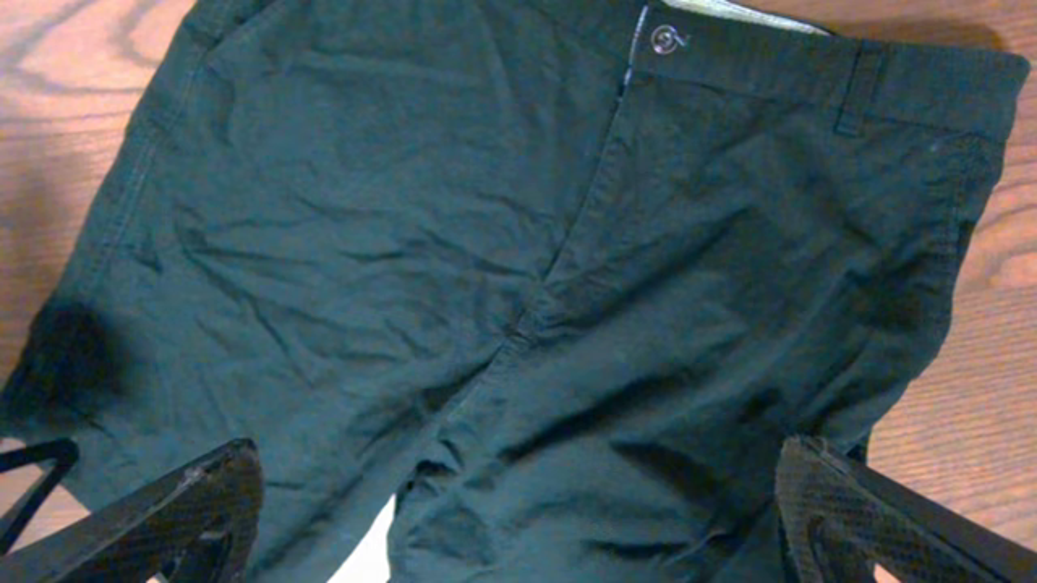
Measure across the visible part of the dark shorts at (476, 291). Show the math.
Physical size: about 58.6 cm
Opposite edges: (55, 291), (951, 291)
Size in the image = 951 - 55 = 896 px
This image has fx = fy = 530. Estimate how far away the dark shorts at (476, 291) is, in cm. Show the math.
Depth = focal length * physical size / size in the image = 530 * 58.6 / 896 = 34.7 cm
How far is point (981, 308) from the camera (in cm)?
29.8
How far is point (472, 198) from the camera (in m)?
0.332
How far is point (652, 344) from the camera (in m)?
0.324
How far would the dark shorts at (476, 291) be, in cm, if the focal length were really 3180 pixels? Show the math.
Depth = focal length * physical size / size in the image = 3180 * 58.6 / 896 = 208.0 cm
